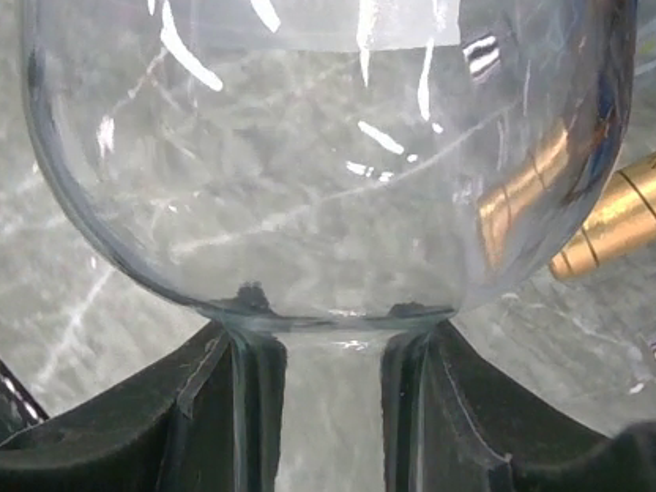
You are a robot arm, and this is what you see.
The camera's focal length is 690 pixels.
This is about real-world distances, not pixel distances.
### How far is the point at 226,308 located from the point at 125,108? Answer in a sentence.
I get 2.9 centimeters.

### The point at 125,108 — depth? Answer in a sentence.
That's 8.6 centimeters.

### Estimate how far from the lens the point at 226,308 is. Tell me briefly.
Roughly 9.2 centimeters.

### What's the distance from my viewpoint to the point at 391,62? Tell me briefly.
Maybe 7.9 centimeters.

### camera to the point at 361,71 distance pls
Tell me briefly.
Maybe 7.9 centimeters.

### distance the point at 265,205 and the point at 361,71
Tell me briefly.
2.0 centimeters

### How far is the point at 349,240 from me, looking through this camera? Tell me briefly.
Looks like 8.5 centimeters.

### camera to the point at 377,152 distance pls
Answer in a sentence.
I'd estimate 8.1 centimeters.

